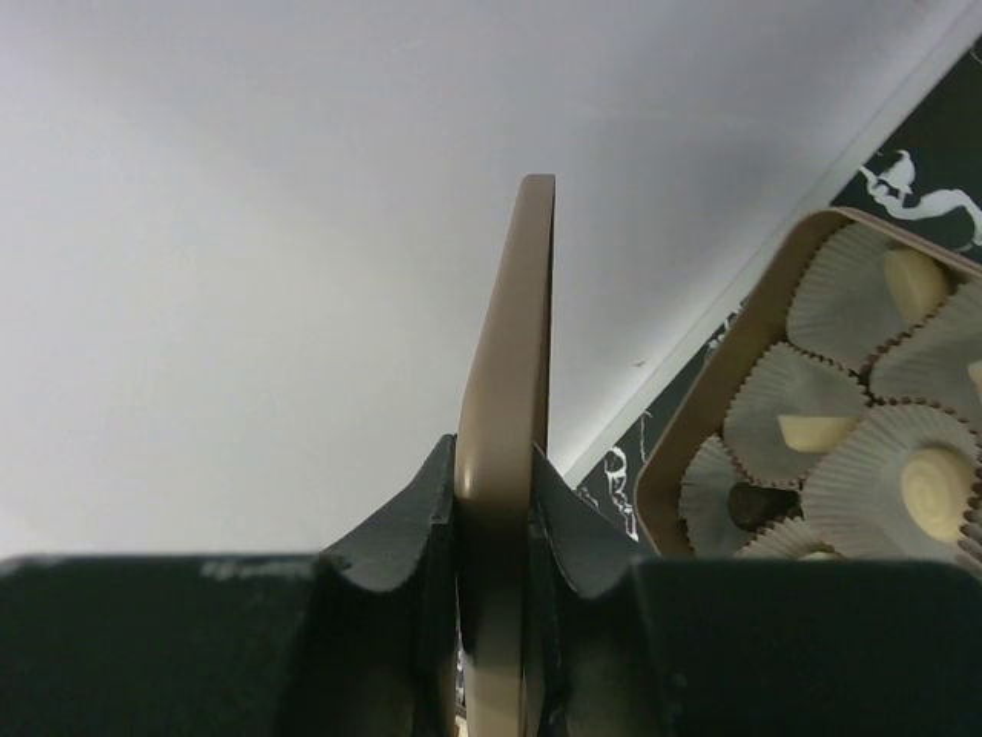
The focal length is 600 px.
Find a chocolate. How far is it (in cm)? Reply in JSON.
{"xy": [752, 505], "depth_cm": 29.7}
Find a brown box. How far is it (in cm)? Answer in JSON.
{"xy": [755, 330], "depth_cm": 30.1}
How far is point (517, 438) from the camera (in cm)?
10.7
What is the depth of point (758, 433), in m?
0.30
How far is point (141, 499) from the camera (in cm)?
49.0
